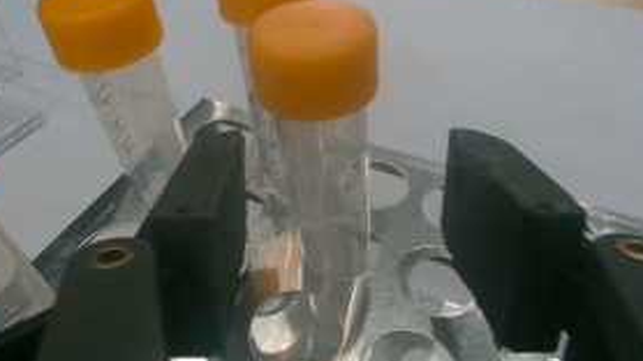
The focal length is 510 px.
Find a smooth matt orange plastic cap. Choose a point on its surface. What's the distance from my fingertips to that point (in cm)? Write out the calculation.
Where the fingertips would meet: pixel (349, 205), depth ≈ 11.2 cm
Smooth matt orange plastic cap: pixel (315, 35), depth ≈ 7.7 cm
Ahead = object depth − fingertip depth = 7.7 − 11.2 = -3.5 cm
Right of the fingertips ≈ -0.8 cm
Down from the fingertips ≈ -2.8 cm
Total distance = √(ahead² + right² + down²) = √((-3.5)² + (-0.8)² + (-2.8)²) = 4.6 cm
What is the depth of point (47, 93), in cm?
29.4
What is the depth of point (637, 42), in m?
0.333
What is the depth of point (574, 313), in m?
0.073
